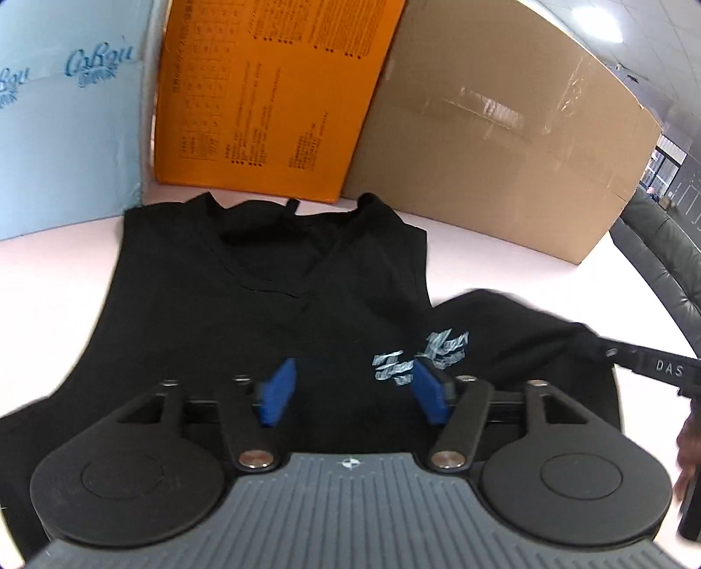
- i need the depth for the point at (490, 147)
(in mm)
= 302
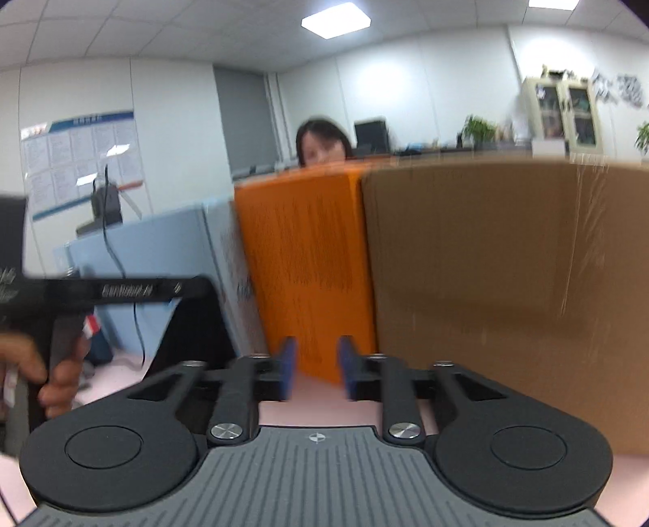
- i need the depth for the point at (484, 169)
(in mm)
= 206
